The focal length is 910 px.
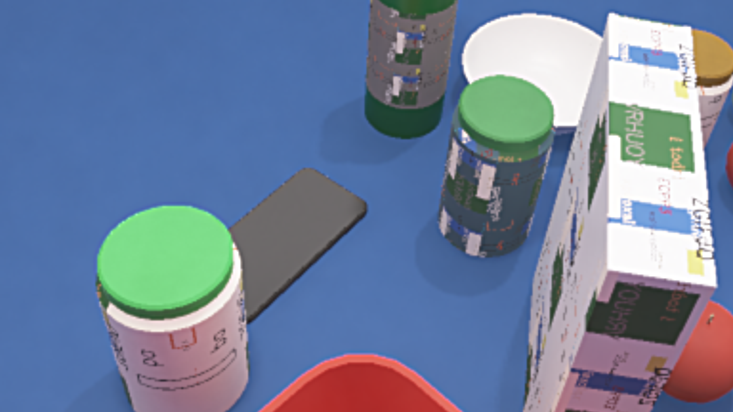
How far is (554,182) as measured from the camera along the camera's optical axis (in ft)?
2.76

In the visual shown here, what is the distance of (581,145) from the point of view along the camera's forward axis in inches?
23.15

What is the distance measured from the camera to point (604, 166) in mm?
480

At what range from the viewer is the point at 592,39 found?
910 millimetres

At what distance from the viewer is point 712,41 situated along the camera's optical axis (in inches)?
30.77

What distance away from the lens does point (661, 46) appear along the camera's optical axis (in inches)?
20.82

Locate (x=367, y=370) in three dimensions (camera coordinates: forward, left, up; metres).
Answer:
(0.631, -0.003, -0.109)

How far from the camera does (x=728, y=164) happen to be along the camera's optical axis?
0.82 metres

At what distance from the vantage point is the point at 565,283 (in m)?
0.56

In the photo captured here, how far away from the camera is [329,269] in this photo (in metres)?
0.77
